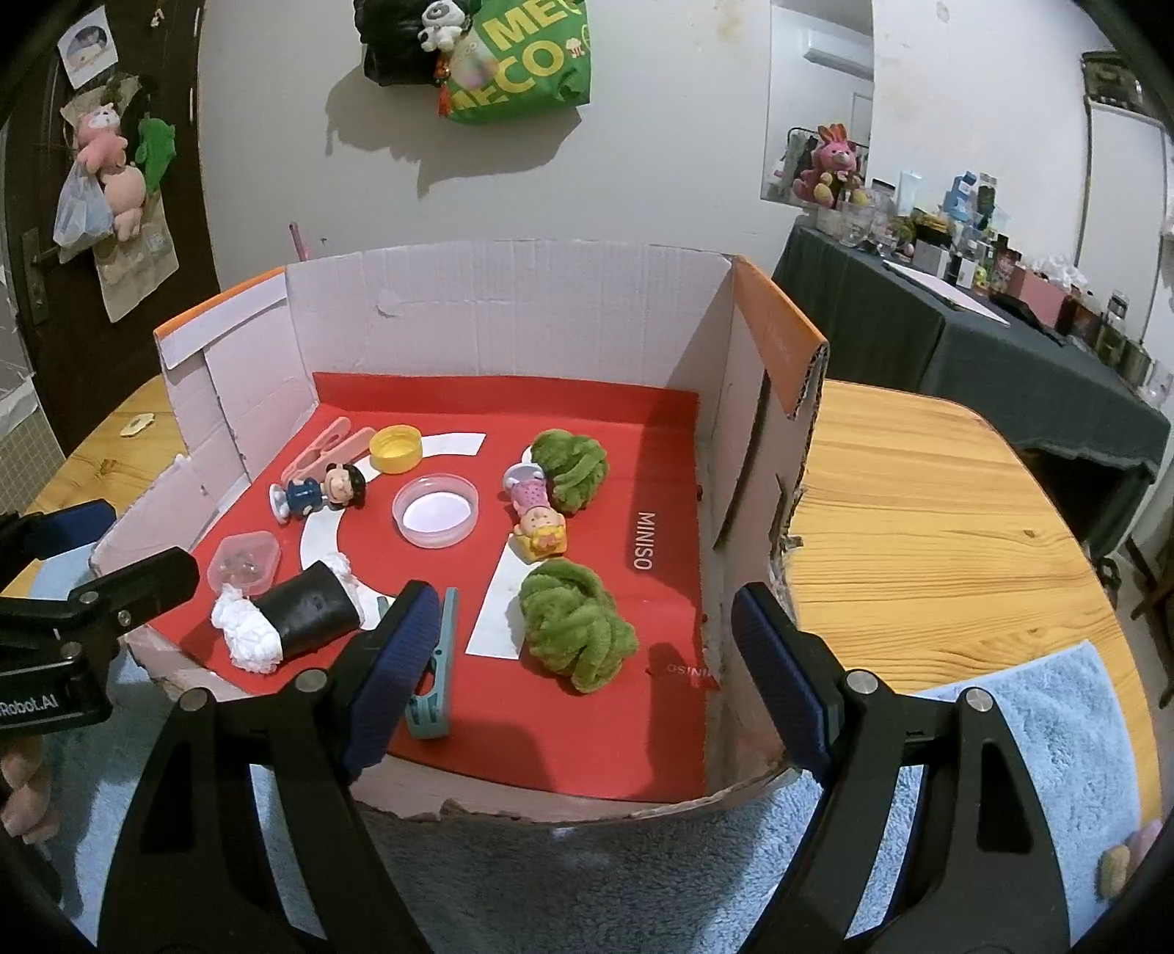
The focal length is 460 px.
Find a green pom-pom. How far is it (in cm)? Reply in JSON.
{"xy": [577, 634], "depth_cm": 12.3}
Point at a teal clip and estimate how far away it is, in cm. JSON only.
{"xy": [425, 713], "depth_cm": 11.8}
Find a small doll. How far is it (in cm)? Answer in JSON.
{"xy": [344, 488], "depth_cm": 19.5}
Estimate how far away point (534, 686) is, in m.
0.136
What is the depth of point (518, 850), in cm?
9.7
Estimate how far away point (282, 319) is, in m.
0.227
